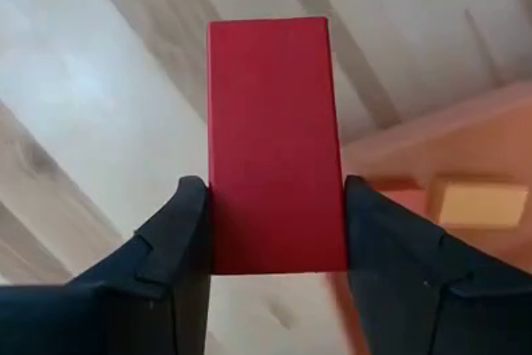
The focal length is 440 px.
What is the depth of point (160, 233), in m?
0.07
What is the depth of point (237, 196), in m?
0.10
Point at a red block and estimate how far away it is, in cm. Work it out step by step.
Pixel: (275, 174)
Endpoints: (269, 20), (280, 272)
Apparent size = sqrt((280 - 269)^2 + (272 - 20)^2) = 252 px
Physical size: about 5.9 cm
Depth = focal length * physical size / apparent size = 440 * 5.9 / 252 = 10.3 cm
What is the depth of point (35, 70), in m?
0.25
